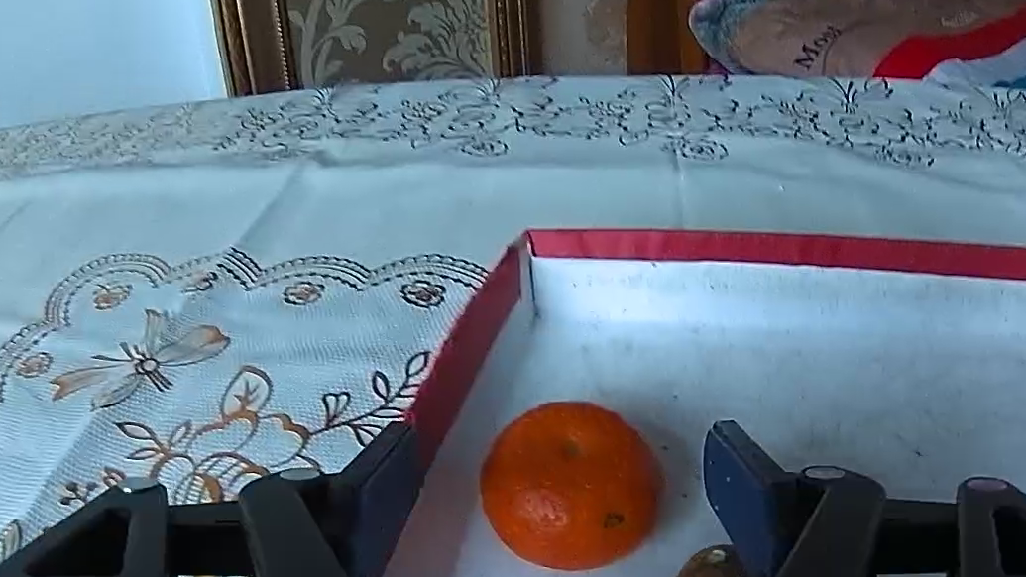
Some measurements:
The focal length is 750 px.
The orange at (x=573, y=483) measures 0.042m across.
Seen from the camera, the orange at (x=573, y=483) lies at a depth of 0.163m.
